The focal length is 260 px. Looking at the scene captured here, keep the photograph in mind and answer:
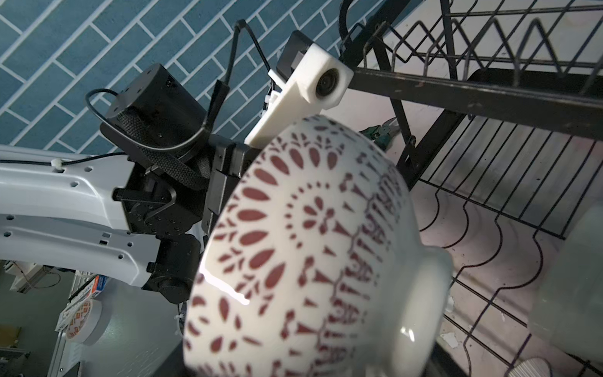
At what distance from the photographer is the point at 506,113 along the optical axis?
0.122 m

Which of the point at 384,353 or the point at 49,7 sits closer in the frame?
the point at 384,353

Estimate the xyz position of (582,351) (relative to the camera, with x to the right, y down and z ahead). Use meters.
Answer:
(0.200, 0.108, 0.183)

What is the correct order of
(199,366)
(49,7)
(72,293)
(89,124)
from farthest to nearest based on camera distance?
1. (72,293)
2. (89,124)
3. (49,7)
4. (199,366)

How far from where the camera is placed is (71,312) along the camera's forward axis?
69.1 centimetres

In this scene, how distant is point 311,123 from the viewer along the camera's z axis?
0.286 feet

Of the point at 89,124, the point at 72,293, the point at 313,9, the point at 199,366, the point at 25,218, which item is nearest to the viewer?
the point at 199,366

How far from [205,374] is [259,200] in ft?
0.150

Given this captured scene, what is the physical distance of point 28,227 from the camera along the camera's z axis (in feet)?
0.960

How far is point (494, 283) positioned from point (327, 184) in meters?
0.311

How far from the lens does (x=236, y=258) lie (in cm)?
6.7

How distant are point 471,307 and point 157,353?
52.8 cm

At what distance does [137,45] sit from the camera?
48.8cm

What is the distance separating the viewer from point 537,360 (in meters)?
0.222

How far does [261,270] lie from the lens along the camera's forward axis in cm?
6.6

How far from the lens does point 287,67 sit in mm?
183

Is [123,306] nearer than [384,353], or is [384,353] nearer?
[384,353]

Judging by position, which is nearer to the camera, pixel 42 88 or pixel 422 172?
pixel 422 172

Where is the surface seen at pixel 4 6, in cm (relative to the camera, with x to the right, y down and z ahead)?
(-45.2, -26.0, 39.6)

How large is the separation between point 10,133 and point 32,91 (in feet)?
0.295

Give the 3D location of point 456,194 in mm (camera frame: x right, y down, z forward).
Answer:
(209, 8, 349)

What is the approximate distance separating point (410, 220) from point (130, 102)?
202mm

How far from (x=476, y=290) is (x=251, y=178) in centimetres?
32.1
